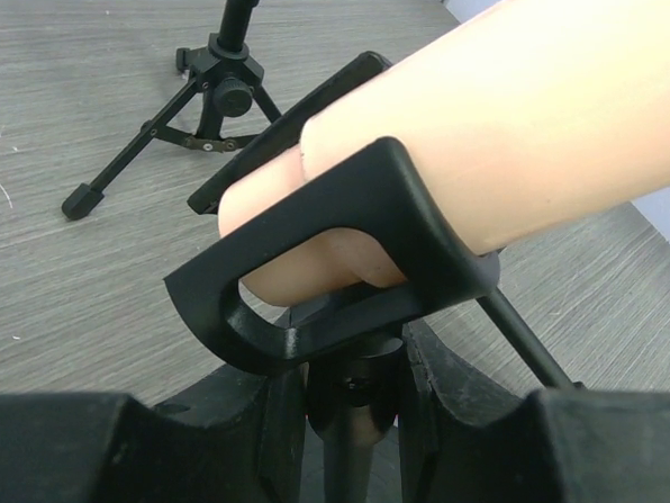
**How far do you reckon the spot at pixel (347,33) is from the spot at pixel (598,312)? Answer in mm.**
369 mm

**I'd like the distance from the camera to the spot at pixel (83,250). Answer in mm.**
277 mm

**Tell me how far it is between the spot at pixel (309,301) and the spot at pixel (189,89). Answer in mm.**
227 mm

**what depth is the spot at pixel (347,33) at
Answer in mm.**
513 mm

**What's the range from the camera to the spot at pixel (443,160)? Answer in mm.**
69 mm

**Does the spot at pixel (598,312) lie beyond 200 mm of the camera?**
yes

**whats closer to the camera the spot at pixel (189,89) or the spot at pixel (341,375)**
the spot at pixel (341,375)

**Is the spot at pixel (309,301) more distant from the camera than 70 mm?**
yes

